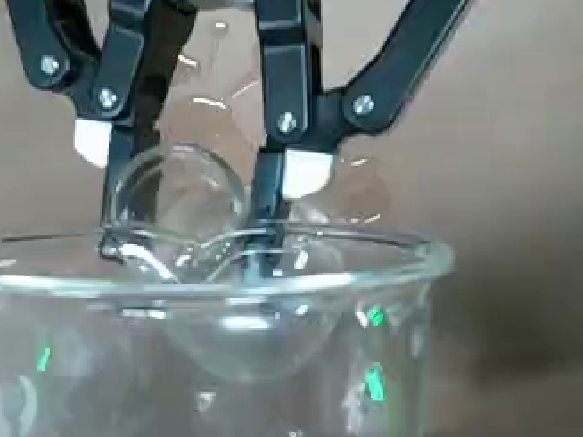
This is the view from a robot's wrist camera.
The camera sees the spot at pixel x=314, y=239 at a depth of ten inches.
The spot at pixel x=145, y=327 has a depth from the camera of seven inches.
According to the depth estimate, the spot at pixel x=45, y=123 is fourteen inches from the camera.
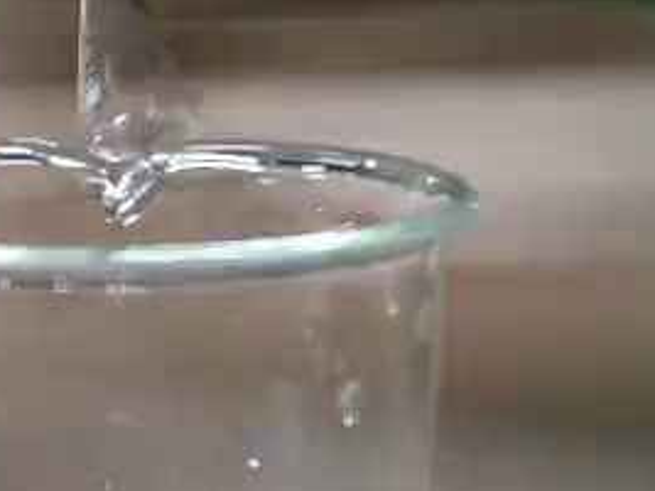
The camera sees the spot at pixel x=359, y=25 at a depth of forty-four inches.
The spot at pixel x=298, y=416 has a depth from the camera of five inches.
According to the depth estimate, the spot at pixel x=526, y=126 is thirty inches from the camera.
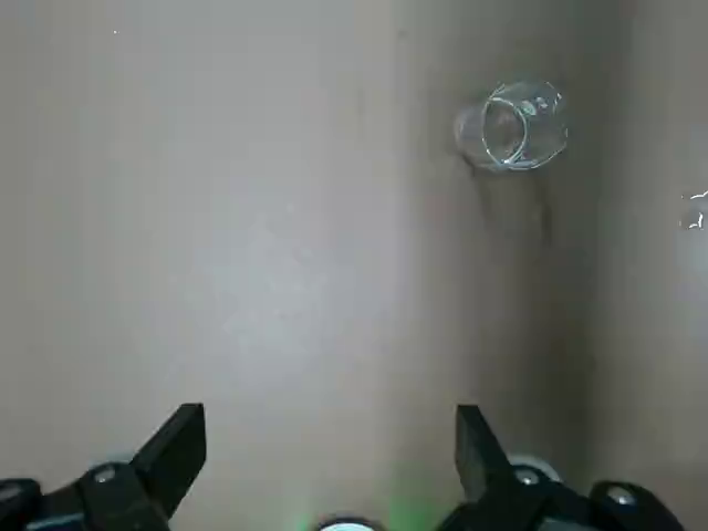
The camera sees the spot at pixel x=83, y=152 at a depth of twenty-two inches.
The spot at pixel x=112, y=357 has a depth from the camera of twenty-five inches.
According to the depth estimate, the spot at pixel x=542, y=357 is twenty-five inches from the camera.
